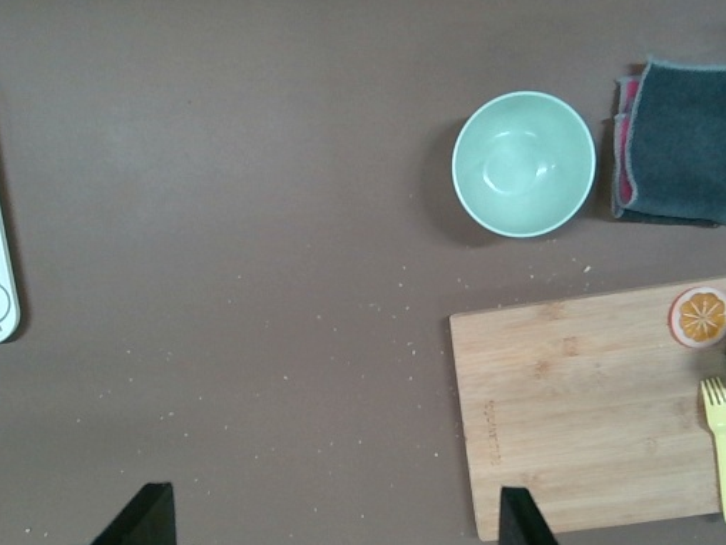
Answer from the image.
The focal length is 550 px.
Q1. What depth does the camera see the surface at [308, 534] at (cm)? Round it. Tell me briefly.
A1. The camera depth at the surface at [308, 534] is 57 centimetres.

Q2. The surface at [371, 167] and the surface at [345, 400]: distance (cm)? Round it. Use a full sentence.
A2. The distance from the surface at [371, 167] to the surface at [345, 400] is 23 centimetres.

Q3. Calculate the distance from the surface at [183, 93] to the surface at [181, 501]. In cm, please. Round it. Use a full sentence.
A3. Taking depth into account, the surface at [183, 93] and the surface at [181, 501] are 41 centimetres apart.

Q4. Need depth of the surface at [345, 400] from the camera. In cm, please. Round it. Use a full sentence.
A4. In this image, the depth of the surface at [345, 400] is roughly 55 centimetres.

